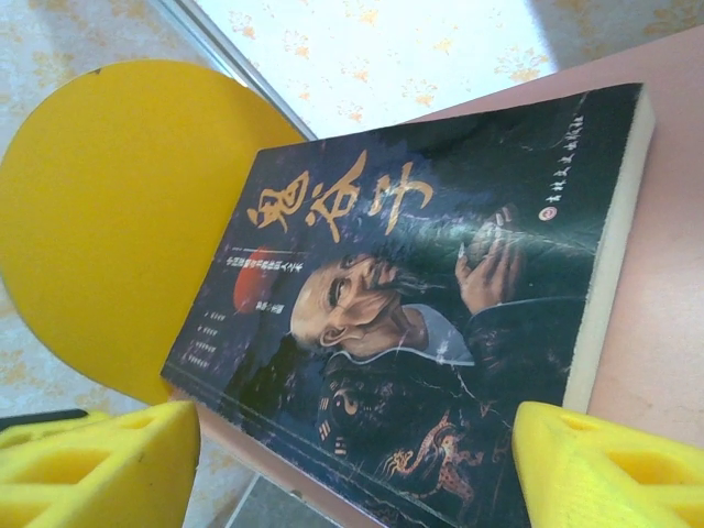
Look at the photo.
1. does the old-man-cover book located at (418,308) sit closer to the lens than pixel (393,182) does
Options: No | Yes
Yes
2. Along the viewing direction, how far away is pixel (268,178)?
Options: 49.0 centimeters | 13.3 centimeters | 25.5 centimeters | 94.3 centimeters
25.5 centimeters
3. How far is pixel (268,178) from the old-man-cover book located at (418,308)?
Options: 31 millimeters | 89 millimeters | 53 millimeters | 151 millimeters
151 millimeters
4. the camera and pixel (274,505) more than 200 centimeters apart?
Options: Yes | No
No
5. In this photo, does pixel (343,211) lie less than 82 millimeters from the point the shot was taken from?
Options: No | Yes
No
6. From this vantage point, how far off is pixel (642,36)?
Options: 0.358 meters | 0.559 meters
0.358 meters
